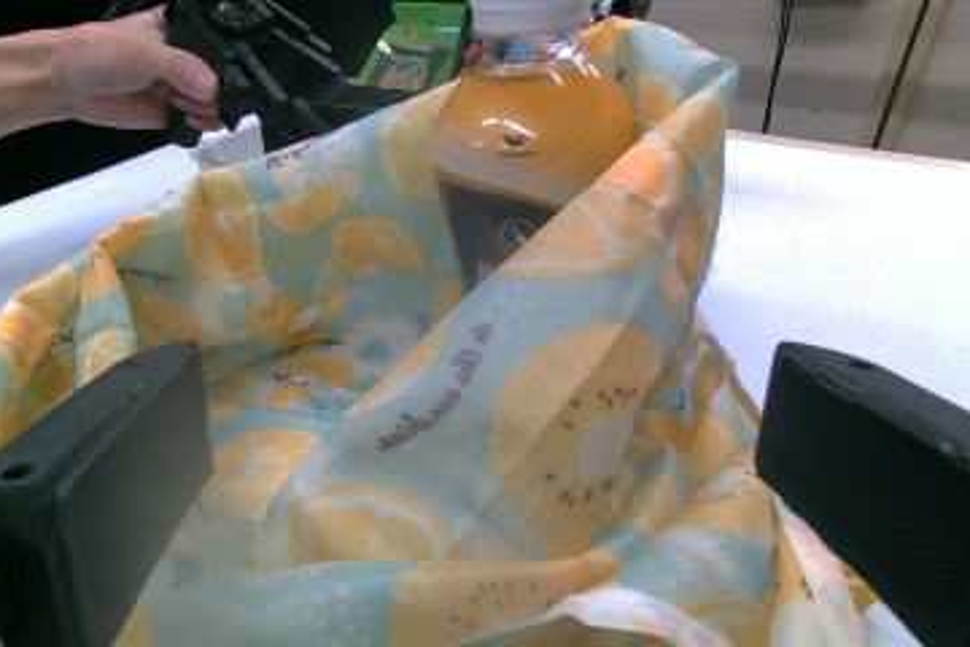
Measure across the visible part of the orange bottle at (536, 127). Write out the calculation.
Real size ~ 5.3 cm
Opposite edges: (436, 155), (628, 103)
Size in pixels = sqrt((628 - 436)**2 + (155 - 103)**2) = 199 px
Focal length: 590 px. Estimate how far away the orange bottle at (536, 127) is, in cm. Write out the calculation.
Depth = focal length * real size / size in pixels = 590 * 5.3 / 199 = 15.7 cm
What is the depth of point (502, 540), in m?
0.110
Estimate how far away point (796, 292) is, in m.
0.288
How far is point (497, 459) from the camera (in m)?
0.112
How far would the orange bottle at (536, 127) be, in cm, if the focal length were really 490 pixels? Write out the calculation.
Depth = focal length * real size / size in pixels = 490 * 5.3 / 199 = 13.1 cm
